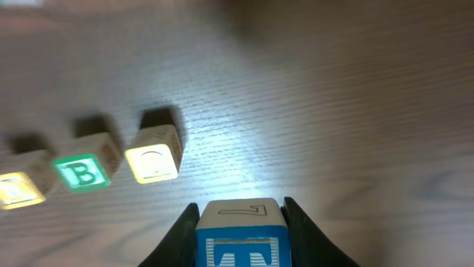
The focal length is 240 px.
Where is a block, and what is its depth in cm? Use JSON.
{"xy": [242, 234], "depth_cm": 7.2}
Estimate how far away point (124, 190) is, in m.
0.215
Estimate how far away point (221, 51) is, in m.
0.164
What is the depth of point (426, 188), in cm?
23.5
